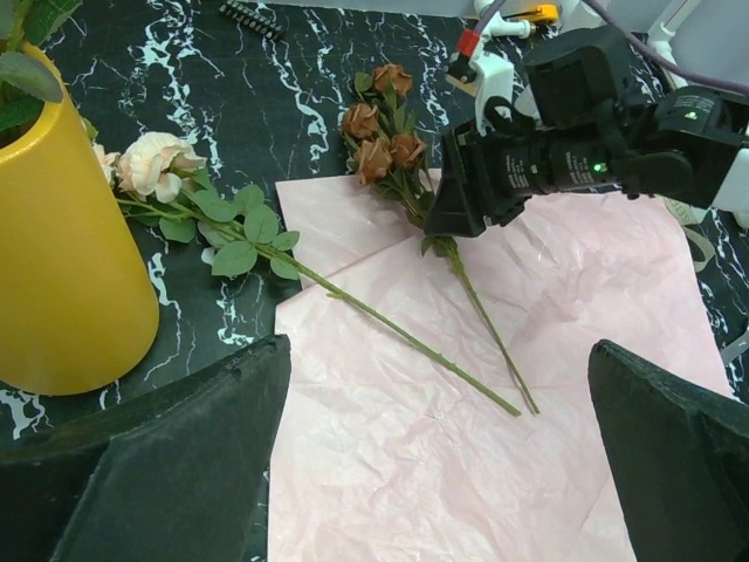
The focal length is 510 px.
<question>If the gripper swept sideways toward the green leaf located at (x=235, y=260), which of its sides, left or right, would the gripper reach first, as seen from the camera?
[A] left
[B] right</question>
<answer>[B] right</answer>
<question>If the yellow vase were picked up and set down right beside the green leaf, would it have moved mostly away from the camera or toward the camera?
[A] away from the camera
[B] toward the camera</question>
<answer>[A] away from the camera</answer>
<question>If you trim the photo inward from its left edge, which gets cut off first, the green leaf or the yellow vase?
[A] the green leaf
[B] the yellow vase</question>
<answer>[B] the yellow vase</answer>
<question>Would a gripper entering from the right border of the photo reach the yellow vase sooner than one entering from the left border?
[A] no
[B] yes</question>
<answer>[A] no</answer>
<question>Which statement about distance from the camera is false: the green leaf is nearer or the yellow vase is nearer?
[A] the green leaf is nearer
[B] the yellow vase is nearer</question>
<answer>[A] the green leaf is nearer</answer>
